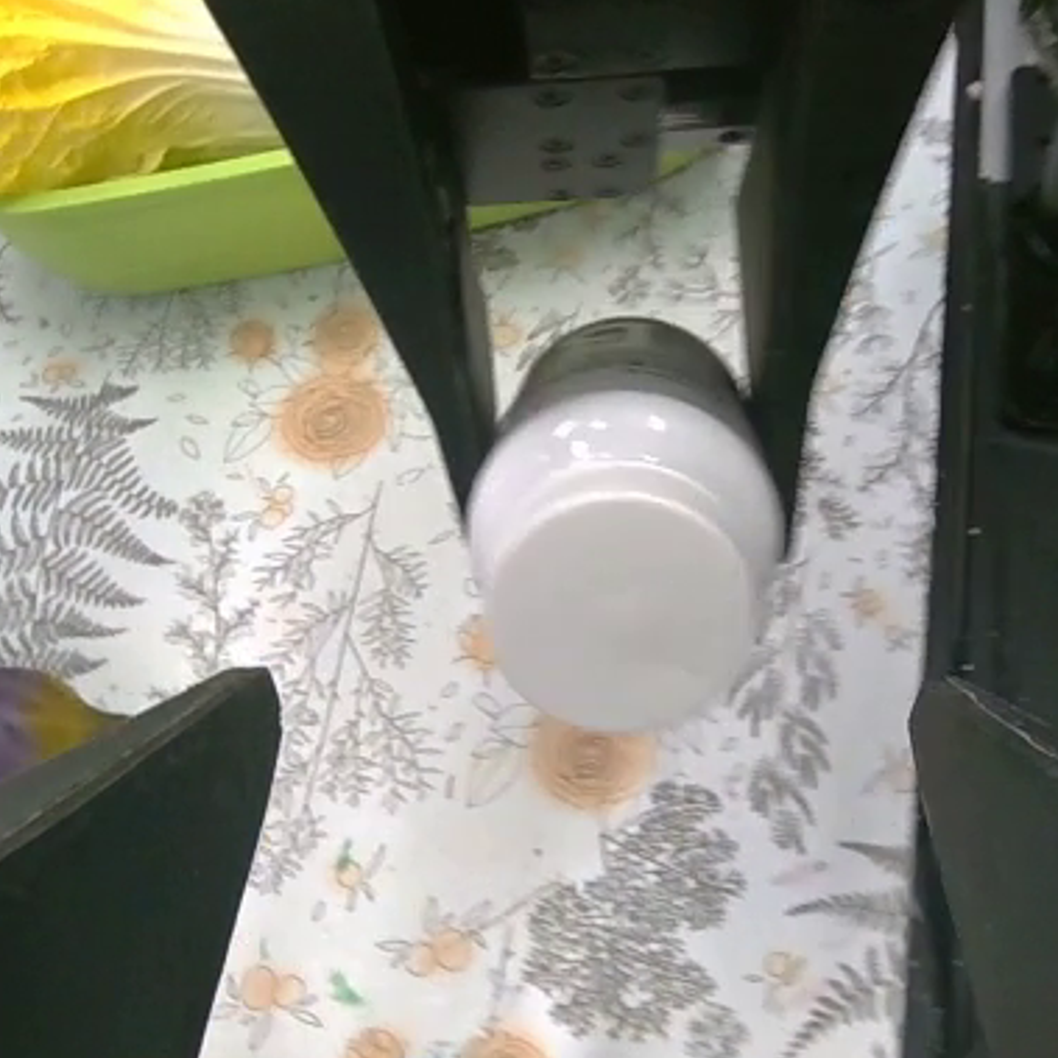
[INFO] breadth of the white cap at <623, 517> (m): 0.049
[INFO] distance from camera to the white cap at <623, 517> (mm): 149
